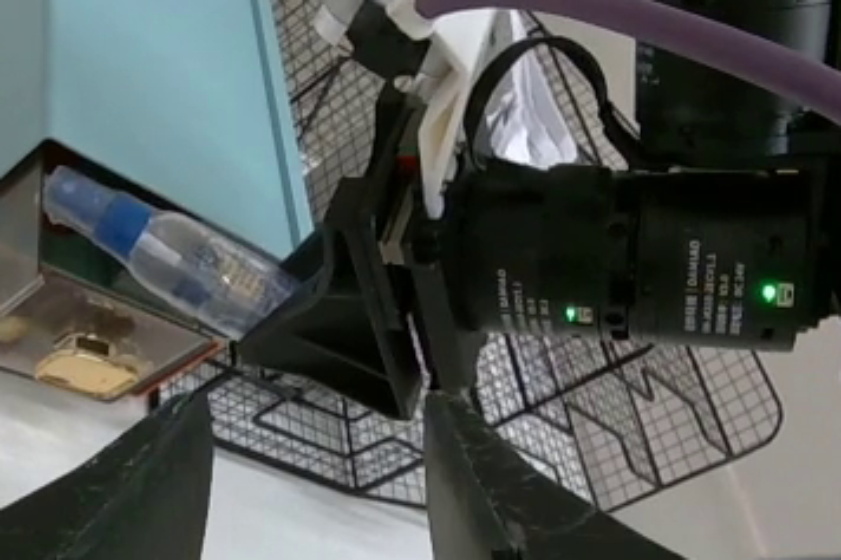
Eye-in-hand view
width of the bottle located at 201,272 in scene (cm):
2.9
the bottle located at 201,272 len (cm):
9.7
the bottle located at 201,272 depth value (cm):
34.0
